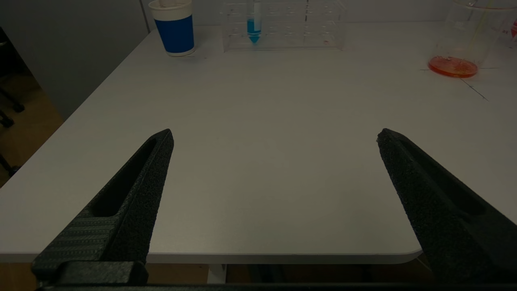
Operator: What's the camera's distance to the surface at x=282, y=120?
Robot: 13.6 inches.
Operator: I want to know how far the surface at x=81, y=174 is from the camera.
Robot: 11.3 inches.
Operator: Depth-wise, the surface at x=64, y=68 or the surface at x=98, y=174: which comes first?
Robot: The surface at x=98, y=174.
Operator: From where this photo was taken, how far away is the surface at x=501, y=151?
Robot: 11.3 inches.
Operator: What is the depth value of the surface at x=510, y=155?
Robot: 11.1 inches.
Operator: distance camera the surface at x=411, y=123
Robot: 13.0 inches.
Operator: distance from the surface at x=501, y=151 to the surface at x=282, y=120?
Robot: 9.8 inches.
